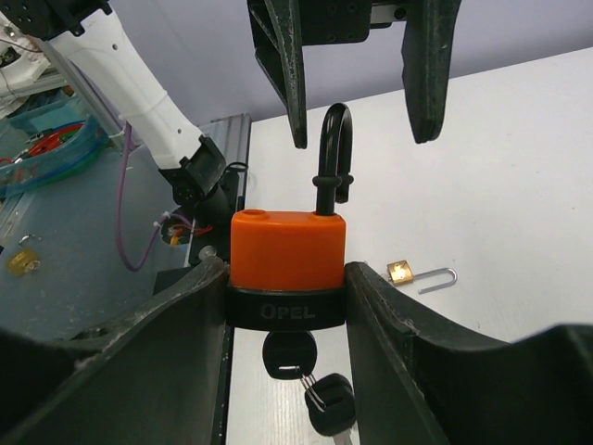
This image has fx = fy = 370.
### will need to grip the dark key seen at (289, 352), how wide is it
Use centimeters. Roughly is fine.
2 cm

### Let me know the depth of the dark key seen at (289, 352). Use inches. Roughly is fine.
6 in

